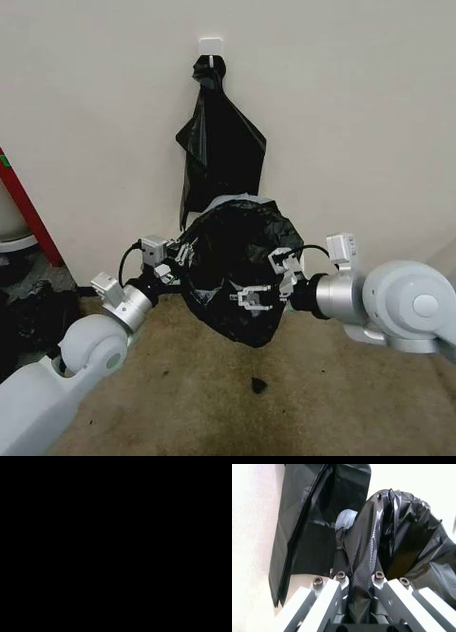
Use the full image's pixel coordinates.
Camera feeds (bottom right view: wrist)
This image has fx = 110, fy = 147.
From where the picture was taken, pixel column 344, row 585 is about 0.09 metres away.
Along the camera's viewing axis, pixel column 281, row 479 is 0.24 metres out.
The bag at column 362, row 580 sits 0.09 metres from the camera.
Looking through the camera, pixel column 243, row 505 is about 0.22 metres away.
